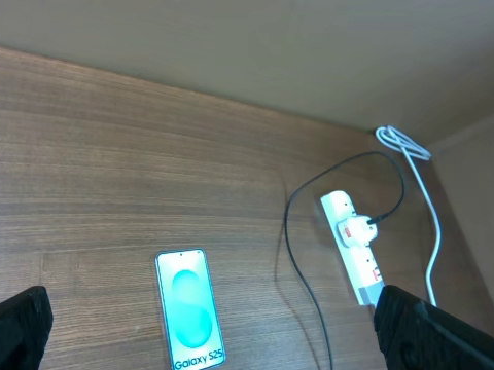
The phone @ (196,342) is located 0.35 metres from the end effector's fingertips.
